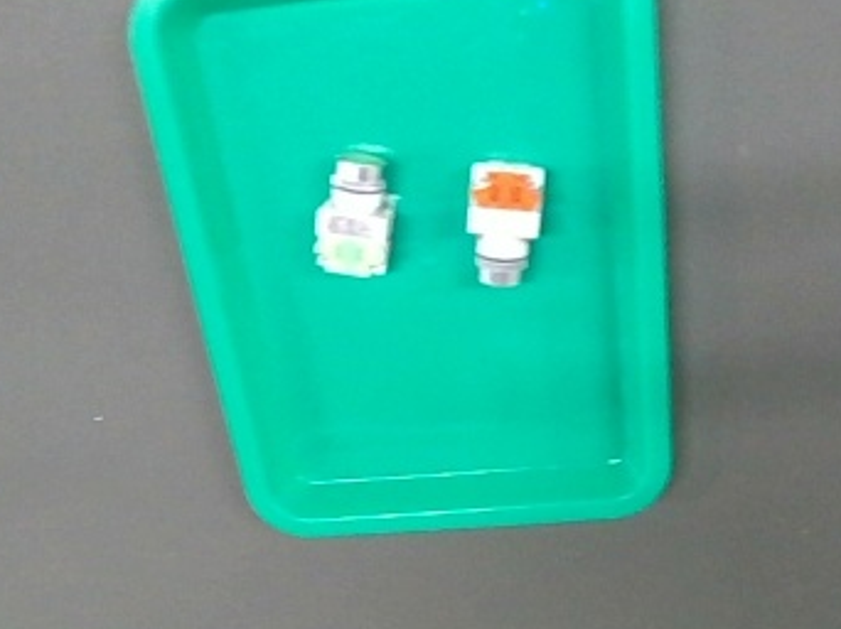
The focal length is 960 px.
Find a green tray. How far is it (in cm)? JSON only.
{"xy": [414, 396], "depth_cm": 59.8}
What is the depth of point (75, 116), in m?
0.534
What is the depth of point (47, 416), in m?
0.626
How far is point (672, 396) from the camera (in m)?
0.584
